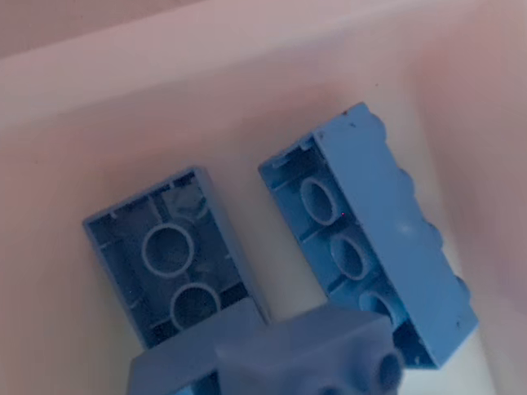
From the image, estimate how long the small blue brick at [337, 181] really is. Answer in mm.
Around 63 mm long.

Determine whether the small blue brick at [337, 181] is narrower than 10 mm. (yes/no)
No

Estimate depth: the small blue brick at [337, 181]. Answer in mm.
I'd say 135 mm.

